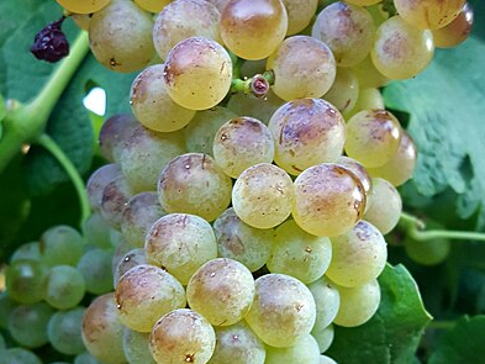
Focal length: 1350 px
**What's the camera's distance to the grape stem seen at (68, 172), in meters? Return JSON.**
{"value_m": 0.297}

